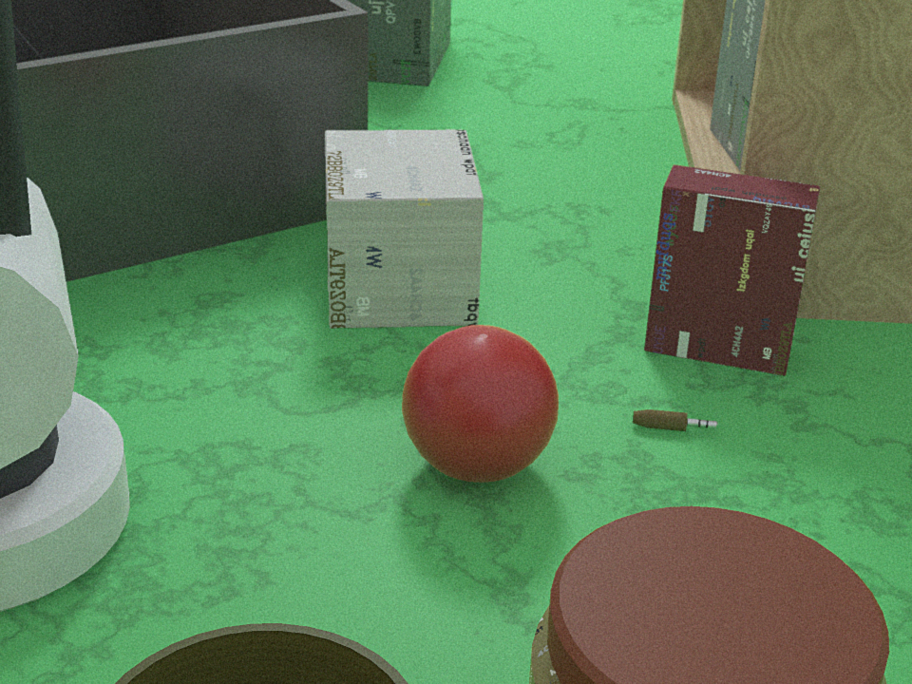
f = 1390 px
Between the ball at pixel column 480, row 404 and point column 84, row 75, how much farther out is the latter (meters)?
Roughly 0.135 m

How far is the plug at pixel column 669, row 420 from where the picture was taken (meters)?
Roughly 0.633 m

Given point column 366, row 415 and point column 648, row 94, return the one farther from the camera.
Point column 648, row 94

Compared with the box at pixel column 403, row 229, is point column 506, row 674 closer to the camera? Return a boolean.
True

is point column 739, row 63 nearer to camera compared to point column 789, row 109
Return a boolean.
False

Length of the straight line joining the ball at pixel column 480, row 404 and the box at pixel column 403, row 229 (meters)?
Roughly 0.151 m

